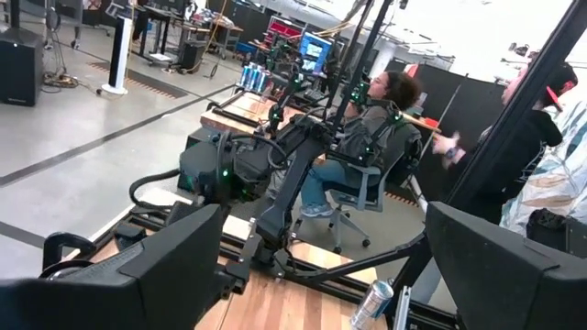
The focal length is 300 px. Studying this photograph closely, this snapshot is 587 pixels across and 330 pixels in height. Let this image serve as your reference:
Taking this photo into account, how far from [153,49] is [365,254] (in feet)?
17.084

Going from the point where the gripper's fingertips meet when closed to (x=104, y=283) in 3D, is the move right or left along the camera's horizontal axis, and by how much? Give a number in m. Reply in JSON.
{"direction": "left", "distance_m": 0.044}

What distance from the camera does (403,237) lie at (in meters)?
2.972

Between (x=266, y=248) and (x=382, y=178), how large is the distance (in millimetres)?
1606

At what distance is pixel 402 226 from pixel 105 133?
318.0cm

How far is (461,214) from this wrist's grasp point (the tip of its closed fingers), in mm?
45

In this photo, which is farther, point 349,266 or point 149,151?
point 149,151

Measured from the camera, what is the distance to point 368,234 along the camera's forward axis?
280.3 cm

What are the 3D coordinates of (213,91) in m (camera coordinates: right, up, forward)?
(-1.410, 1.313, 5.098)

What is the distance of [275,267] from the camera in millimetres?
796

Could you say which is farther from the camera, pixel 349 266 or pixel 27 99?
pixel 27 99

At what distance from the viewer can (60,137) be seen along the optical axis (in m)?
2.553

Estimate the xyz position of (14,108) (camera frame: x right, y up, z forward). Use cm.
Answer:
(-257.6, 54.1, 269.7)

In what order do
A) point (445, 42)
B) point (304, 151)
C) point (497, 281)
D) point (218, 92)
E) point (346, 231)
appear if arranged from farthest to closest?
1. point (218, 92)
2. point (445, 42)
3. point (346, 231)
4. point (304, 151)
5. point (497, 281)

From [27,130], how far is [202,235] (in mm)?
3298

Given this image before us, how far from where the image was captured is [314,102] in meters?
3.032

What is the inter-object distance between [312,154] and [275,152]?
0.478 ft

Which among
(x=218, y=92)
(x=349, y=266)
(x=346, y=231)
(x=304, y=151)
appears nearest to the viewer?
(x=304, y=151)

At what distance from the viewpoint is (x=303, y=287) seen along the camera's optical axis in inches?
31.68

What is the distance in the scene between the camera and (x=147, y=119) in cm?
347.6

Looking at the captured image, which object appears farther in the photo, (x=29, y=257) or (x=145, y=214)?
(x=29, y=257)

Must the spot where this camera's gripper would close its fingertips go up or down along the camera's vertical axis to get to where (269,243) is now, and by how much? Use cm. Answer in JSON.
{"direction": "down", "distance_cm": 18.3}

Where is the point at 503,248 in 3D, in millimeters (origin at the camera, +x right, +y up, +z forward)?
(49, -19, 70)

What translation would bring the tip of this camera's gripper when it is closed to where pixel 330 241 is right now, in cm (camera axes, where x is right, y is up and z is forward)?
(29.2, -61.4, 243.4)

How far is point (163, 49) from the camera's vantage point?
5.425 metres

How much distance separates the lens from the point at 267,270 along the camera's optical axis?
798 millimetres

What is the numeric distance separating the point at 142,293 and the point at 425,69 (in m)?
5.097
